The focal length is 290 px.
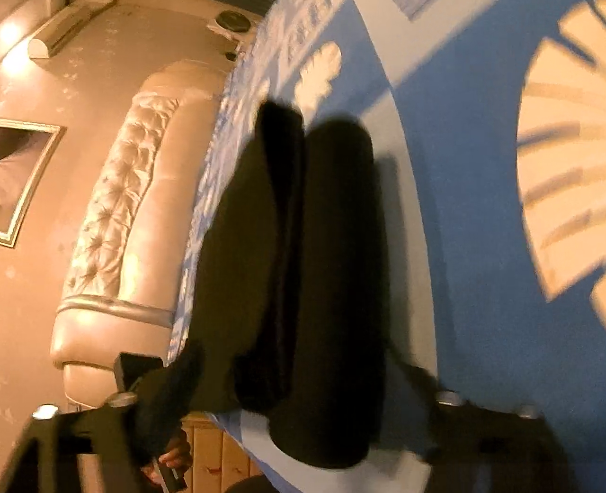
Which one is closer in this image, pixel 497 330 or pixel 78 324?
pixel 497 330

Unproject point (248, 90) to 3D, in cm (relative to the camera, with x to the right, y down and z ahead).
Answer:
(-15.4, -46.4, 76.8)

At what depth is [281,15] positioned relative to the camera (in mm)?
661

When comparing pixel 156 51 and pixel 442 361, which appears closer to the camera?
pixel 442 361

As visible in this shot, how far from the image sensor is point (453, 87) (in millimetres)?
113

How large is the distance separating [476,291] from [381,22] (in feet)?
0.718

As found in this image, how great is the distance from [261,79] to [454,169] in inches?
25.96

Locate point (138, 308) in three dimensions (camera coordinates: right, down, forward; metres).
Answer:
(-0.623, 0.230, 0.960)

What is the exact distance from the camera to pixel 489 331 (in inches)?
3.18

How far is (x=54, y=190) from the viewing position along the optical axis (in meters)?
1.200

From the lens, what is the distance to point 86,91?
144.2 cm

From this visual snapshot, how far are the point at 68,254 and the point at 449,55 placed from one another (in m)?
1.674

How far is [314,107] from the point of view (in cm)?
26.7

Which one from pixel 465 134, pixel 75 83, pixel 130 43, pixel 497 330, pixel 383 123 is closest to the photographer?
pixel 497 330

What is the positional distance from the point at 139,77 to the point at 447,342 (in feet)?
7.901

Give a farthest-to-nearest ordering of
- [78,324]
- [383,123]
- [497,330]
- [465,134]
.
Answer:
[78,324], [383,123], [465,134], [497,330]

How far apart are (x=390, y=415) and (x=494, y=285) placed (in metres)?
0.066

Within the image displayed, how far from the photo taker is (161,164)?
4.067 feet

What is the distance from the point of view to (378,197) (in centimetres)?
15.2

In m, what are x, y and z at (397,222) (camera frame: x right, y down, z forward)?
(0.045, -0.012, 0.135)

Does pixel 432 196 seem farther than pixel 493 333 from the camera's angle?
Yes

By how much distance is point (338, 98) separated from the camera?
22.3cm

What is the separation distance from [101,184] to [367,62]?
1435 mm
